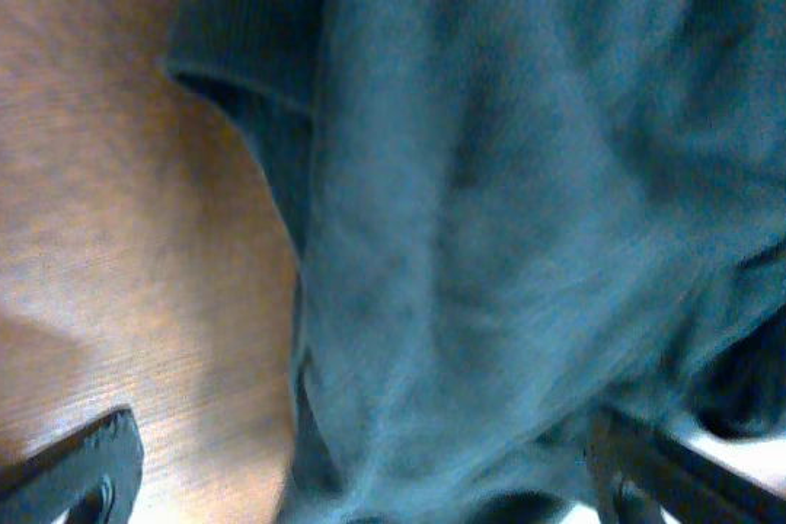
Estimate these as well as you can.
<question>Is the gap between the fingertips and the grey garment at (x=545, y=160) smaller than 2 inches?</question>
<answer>No.</answer>
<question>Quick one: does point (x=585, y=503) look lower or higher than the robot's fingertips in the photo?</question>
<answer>Lower.</answer>
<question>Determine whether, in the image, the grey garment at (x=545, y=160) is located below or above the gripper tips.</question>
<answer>Above.</answer>
